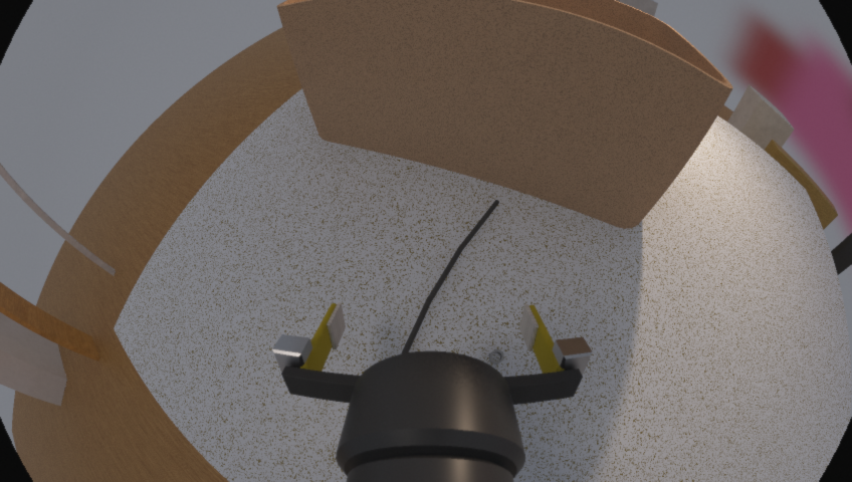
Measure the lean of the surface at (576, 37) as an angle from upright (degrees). 0°
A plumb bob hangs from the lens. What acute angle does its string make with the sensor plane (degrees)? 59°
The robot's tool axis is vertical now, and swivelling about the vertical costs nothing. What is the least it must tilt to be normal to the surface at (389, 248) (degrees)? 0°
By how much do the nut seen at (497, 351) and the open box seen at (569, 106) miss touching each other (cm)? 15 cm
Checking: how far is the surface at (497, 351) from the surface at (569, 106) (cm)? 18 cm
